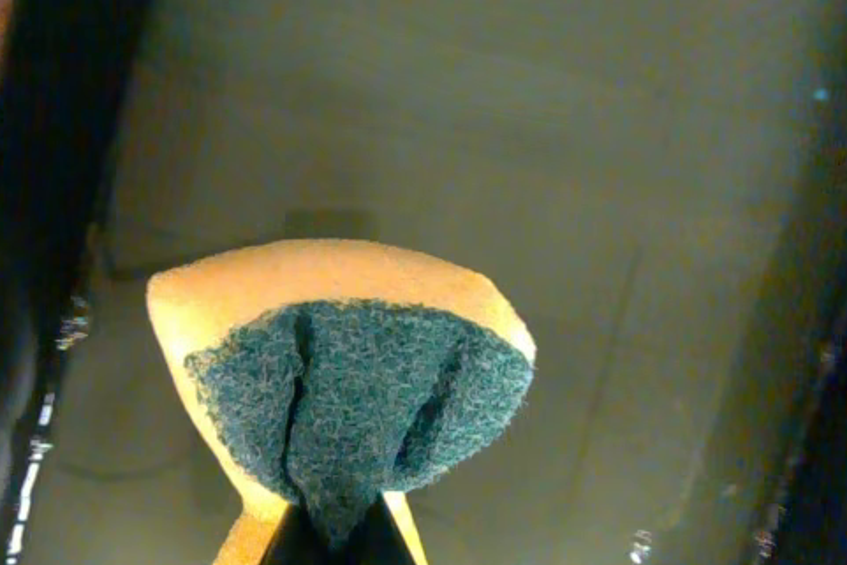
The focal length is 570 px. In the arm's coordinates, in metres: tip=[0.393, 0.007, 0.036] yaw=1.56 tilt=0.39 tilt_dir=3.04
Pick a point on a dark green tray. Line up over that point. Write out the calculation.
Dark green tray: pixel (624, 261)
Going straight down, the gripper lands at: (332, 442)
Error right in the picture ≈ 0.069 m
Error up in the picture ≈ 0.044 m
Picture right, in the arm's axes = (cos(yaw), sin(yaw)) = (cos(1.56), sin(1.56)) = (0.011, 1.000)
Picture up, in the arm's axes = (-sin(yaw), cos(yaw)) = (-1.000, 0.011)
Move = error right × picture right + error up × picture up = 0.069 × (0.011, 1.000) + 0.044 × (-1.000, 0.011) = (-0.043, 0.069) m
Goal = tip + move = (0.393, 0.007) + (-0.043, 0.069) = (0.350, 0.076) m
Distance to move = √((-0.043)² + 0.069²) = 0.081 m
Lined up before moving (within 0.02 m)? 0.081 ≥ 0.02, so no
